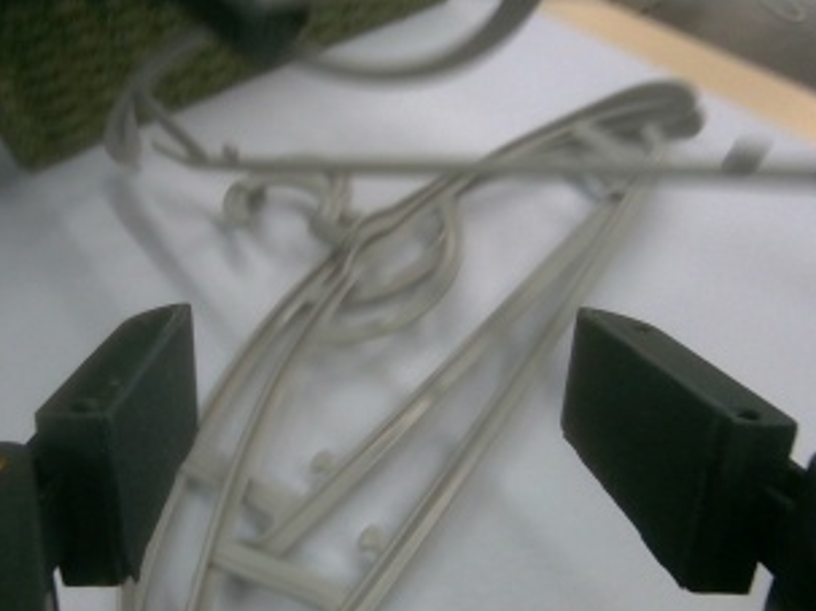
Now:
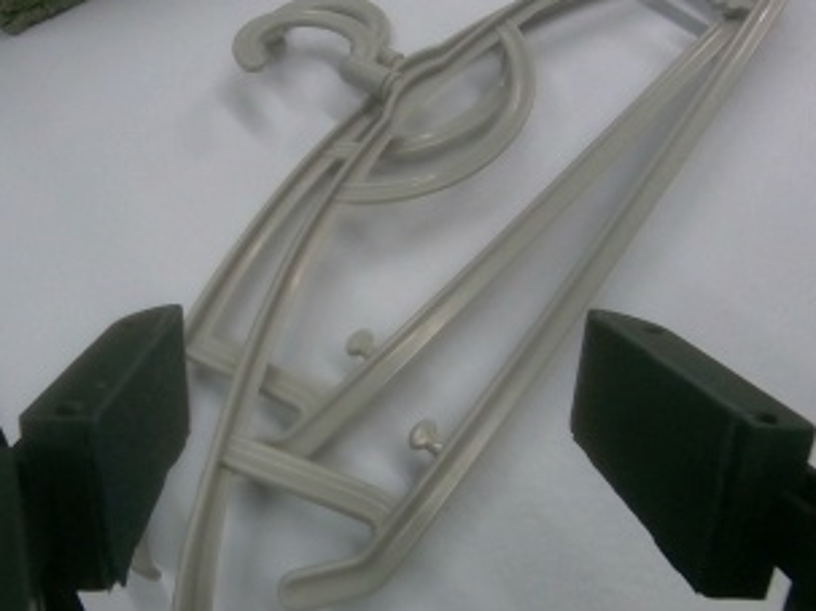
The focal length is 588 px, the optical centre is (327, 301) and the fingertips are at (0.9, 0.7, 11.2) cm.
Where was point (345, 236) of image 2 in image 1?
[313, 369]
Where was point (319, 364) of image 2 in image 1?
[290, 477]
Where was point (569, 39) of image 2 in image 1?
[489, 206]
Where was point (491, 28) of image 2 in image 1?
[435, 193]
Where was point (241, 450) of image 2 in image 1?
[226, 552]
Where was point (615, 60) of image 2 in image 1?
[527, 224]
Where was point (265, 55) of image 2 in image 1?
[247, 206]
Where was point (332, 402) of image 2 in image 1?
[301, 508]
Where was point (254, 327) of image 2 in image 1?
[241, 441]
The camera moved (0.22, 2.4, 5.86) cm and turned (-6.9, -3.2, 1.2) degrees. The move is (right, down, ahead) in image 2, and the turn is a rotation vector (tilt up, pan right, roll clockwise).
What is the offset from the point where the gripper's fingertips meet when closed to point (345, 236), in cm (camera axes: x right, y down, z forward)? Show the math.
Match in image 1: (313, 369)
Lens distortion: small
Without the rotation = (313, 369) rotated by (6.9, 3.2, -1.2) degrees = (347, 298)
Disparity in y = 298 - 236 = 62 px
Pixels from centre = 298 - 301 = -3 px
Depth = (focal length * move down - pixels from centre * move ahead) / disparity = (588 * 2.4 - (-3) * 5.86) / 62 = (1411.2 - (-17.58)) / 62 = 1428.78 / 62 = 23.0 cm
Right of the camera = (x - centre x) * depth / focal length = (345 - 327) * 23.0 / 588 = 0.7 cm
Down from the camera = (y - centre y) * depth / focal length = (236 - 301) * 23.0 / 588 = -2.5 cm
From the fingertips = (right, down, depth) - fingertips = (0.7, -2.5, 23.0) - (0.9, 0.7, 11.2) = (-0.2, -3.2, 11.8) cm
Would the fingertips close on that exact spot? no
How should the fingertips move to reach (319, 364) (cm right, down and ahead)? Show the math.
Match in image 1: (290, 477)
Lens distortion: small
Without the rotation = (290, 477) rotated by (6.9, 3.2, -1.2) degrees = (326, 402)
Disparity in y = 402 - 364 = 38 px
Pixels from centre = 402 - 301 = 101 px
Depth = (focal length * move down - pixels from centre * move ahead) / disparity = (588 * 2.4 - 101 * 5.86) / 38 = (1411.2 - 591.86) / 38 = 819.34 / 38 = 21.6 cm
Right of the camera = (x - centre x) * depth / focal length = (319 - 327) * 21.6 / 588 = -0.3 cm
Down from the camera = (y - centre y) * depth / focal length = (364 - 301) * 21.6 / 588 = 2.3 cm
From the fingertips = (right, down, depth) - fingertips = (-0.3, 2.3, 21.6) - (0.9, 0.7, 11.2) = (-1.2, 1.6, 10.4) cm
Would the fingertips close on that exact spot? no
